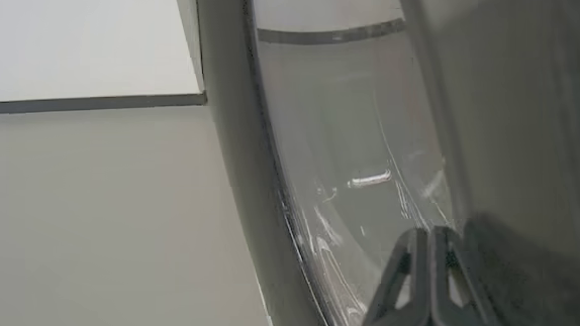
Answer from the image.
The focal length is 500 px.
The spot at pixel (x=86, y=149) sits 1441 millimeters from the camera.
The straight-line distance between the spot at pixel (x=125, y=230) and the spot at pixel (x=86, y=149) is 451 millimeters.
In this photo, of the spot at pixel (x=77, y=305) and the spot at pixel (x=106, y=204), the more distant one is the spot at pixel (x=106, y=204).
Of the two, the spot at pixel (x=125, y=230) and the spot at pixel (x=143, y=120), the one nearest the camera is the spot at pixel (x=125, y=230).
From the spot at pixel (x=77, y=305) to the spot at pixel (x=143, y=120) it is 784 millimeters.
